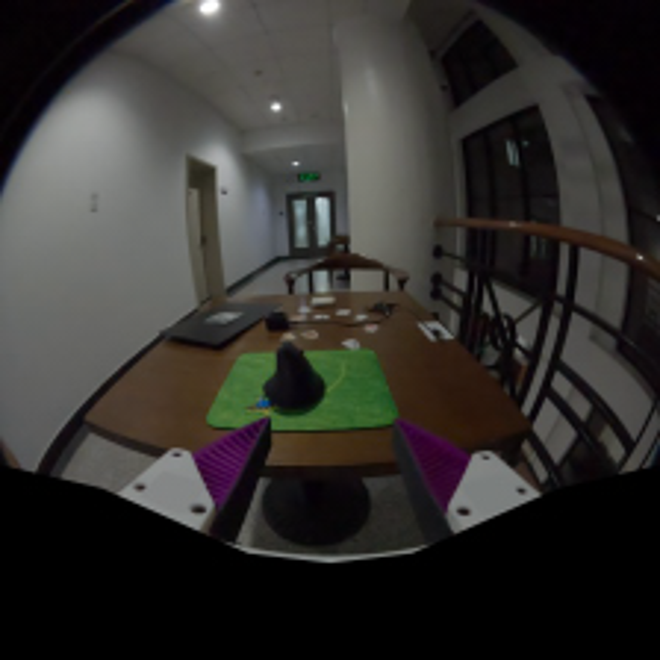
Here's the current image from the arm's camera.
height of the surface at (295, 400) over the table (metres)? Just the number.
0.016
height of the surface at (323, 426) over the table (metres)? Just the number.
0.000
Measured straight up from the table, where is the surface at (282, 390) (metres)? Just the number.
0.029
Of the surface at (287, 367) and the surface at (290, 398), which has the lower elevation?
surface at (290, 398)
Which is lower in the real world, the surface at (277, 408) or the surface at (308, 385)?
surface at (277, 408)
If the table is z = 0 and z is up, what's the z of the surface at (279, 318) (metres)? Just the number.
0.028
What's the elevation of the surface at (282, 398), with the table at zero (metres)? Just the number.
0.020
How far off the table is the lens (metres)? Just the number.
0.230
